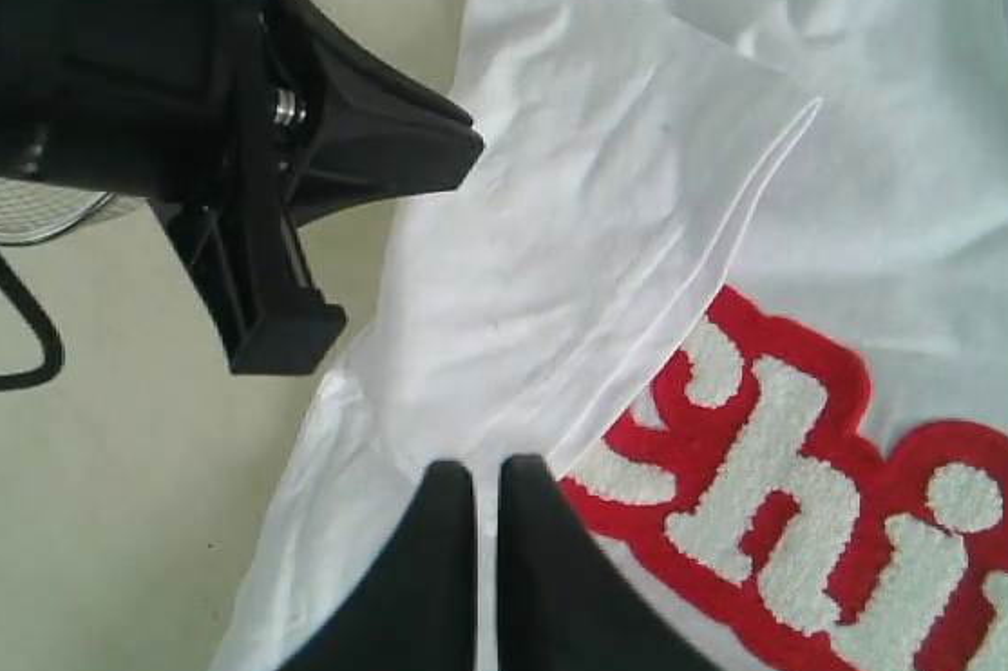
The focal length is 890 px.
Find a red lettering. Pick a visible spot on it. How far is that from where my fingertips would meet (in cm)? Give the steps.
Where the fingertips would meet: pixel (490, 531), depth ~ 12.0 cm
Red lettering: pixel (809, 503), depth ~ 25.0 cm
Ahead = object depth - fingertip depth = 25.0 - 12.0 = 13.0 cm
Right of the fingertips ~ 9.1 cm
Down from the fingertips ~ 2.9 cm
Distance = sqrt(ahead**2 + right**2 + down**2) = sqrt(13.0**2 + 9.1**2 + 2.9**2) = 16.1 cm
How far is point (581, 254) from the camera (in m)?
0.291
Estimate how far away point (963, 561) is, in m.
0.230
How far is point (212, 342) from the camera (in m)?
0.393
